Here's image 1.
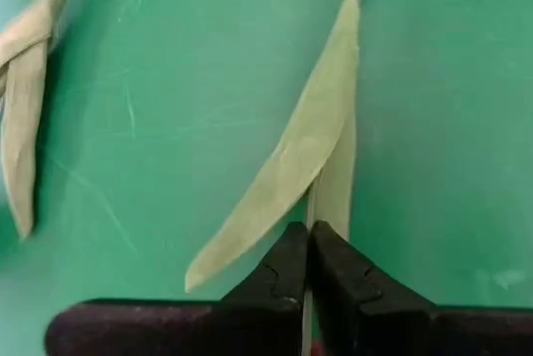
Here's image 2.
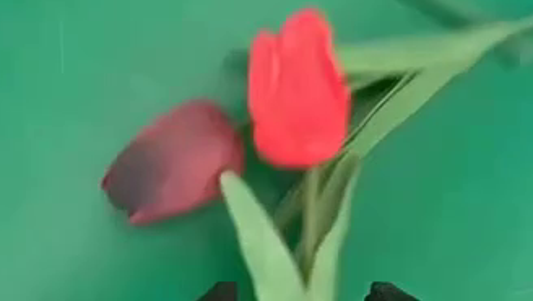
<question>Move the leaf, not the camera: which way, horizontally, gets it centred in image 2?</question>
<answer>left</answer>
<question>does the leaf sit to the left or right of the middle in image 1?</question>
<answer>left</answer>
